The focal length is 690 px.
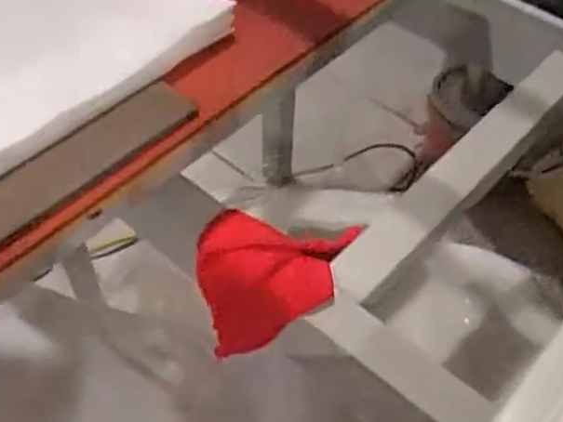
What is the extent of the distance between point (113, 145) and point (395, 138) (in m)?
1.224

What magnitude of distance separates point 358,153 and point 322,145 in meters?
0.091

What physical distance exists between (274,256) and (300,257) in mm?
20

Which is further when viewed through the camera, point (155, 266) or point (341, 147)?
point (341, 147)

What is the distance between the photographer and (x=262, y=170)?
1318 millimetres

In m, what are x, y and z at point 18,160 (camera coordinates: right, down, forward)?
(-0.168, -0.032, 0.439)

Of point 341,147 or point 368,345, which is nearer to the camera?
point 368,345

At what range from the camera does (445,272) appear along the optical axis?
79.2 cm

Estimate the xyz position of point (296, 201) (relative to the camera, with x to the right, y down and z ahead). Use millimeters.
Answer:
(22, -14, 1003)

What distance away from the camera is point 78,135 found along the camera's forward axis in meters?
0.469

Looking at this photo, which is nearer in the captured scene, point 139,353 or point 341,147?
point 139,353

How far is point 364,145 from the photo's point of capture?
1.650 metres

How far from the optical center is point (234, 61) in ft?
1.756

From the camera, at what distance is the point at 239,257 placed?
0.514m

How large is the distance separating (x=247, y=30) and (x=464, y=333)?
0.438 meters

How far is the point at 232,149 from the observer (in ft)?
4.250

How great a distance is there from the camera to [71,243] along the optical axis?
44.6cm

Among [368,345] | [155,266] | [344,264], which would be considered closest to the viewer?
[368,345]

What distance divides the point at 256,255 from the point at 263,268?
0.011m

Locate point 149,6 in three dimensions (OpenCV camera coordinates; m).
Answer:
(-0.105, -0.163, 0.550)

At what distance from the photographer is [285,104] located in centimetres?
117.2

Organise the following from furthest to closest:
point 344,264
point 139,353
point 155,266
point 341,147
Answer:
point 341,147 > point 155,266 > point 139,353 > point 344,264

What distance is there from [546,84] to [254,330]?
362mm
